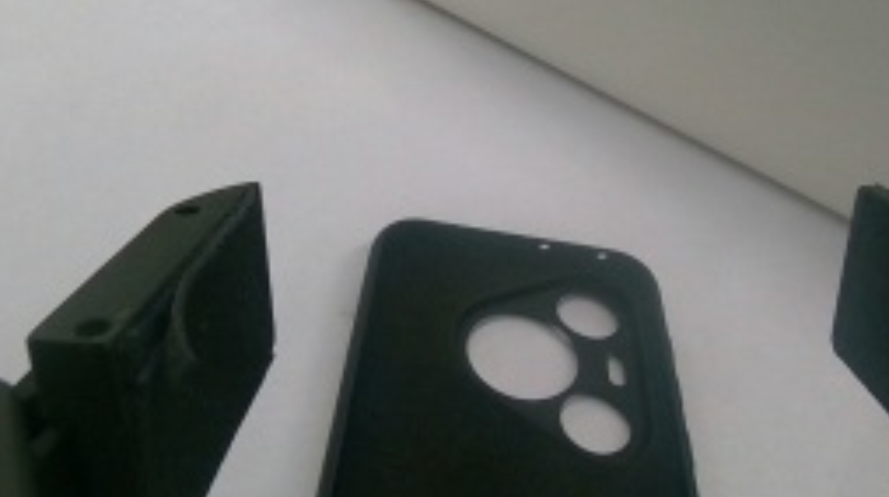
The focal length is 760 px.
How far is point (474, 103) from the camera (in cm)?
28.5
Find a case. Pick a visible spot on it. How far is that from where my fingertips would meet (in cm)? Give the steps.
Where the fingertips would meet: at (543, 234), depth ≈ 11.2 cm
Case: at (505, 446), depth ≈ 17.0 cm
Ahead = object depth − fingertip depth = 17.0 − 11.2 = 5.8 cm
Right of the fingertips ≈ -0.3 cm
Down from the fingertips ≈ 4.8 cm
Total distance = √(ahead² + right² + down²) = √(5.8² + (-0.3)² + 4.8²) = 7.5 cm
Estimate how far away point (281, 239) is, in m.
0.212
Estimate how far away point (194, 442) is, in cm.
7.8
